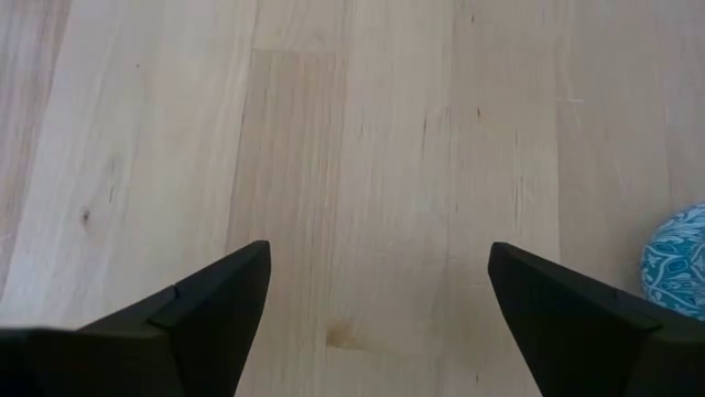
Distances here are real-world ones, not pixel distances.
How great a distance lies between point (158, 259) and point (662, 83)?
23.9cm

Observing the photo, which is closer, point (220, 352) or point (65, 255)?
point (220, 352)

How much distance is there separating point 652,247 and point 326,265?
128 mm

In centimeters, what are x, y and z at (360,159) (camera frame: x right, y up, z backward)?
(0.4, 1.6, -15.9)

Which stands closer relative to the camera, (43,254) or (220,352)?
(220,352)

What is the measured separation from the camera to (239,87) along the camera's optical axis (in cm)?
16.6

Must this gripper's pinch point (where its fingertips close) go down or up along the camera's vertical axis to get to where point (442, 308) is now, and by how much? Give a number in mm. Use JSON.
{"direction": "down", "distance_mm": 28}

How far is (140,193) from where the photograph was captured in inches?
6.26

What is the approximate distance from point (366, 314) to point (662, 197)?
137mm

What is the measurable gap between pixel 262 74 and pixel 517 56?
4.69 inches

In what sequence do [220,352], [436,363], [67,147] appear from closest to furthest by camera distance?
[220,352], [436,363], [67,147]

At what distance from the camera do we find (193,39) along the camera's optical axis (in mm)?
171

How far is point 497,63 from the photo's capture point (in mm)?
165

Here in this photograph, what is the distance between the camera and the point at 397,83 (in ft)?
0.540

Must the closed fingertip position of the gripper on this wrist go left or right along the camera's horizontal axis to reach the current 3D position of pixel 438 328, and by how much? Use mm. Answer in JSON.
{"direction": "right", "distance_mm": 26}

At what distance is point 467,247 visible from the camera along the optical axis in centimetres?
15.1

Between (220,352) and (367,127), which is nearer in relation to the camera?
(220,352)

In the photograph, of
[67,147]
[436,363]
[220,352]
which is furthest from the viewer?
[67,147]

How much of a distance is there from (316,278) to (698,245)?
139 millimetres

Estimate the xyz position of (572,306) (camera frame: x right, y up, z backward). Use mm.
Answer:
(45, -22, -72)

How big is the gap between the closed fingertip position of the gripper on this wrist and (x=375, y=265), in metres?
0.043

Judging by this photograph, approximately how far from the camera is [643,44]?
164 millimetres

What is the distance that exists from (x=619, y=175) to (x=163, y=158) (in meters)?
0.203

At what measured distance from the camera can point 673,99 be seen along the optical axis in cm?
16.0

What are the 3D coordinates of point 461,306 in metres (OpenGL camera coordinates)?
(0.046, -0.045, -0.147)

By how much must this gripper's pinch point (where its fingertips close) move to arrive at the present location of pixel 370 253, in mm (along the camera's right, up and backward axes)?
(-2, -5, -43)

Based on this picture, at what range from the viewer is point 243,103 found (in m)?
0.165
